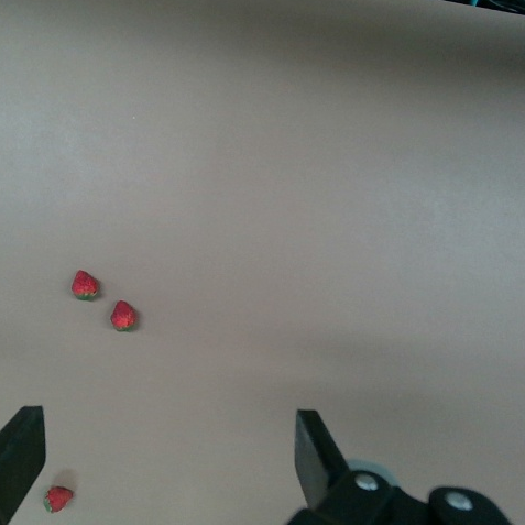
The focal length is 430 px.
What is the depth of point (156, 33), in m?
0.537
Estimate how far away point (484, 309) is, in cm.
56.0
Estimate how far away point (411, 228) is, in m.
0.552
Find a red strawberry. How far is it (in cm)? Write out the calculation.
Location: (85, 287)
Endpoints: (75, 277), (93, 296)
Span in pixels = √((93 - 75)² + (296 - 277)²) = 26 px
True span ≈ 3.4 cm
Depth = focal length × true span / span in pixels = 430 × 3.4 / 26 = 56.2 cm
